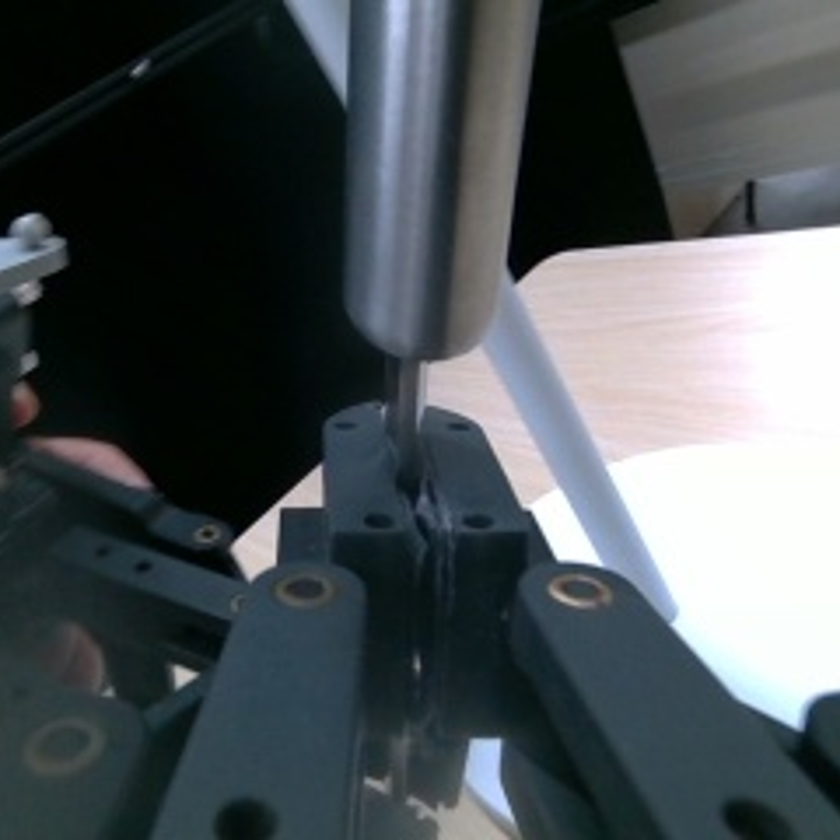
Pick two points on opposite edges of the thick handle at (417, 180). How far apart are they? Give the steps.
Physical span ≈ 1.7 cm
Edge pixels: (349, 179), (513, 182)
Apparent span = sqrt((513 - 349)^2 + (182 - 179)^2) = 164 px
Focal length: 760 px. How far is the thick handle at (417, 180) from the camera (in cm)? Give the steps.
Depth = focal length * physical span / apparent span = 760 * 1.7 / 164 = 7.9 cm
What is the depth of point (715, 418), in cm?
40.9
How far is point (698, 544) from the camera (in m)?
0.33
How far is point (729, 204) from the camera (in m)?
2.02
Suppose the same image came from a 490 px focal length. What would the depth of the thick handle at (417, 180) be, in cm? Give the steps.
Depth = focal length * physical span / apparent span = 490 * 1.7 / 164 = 5.1 cm
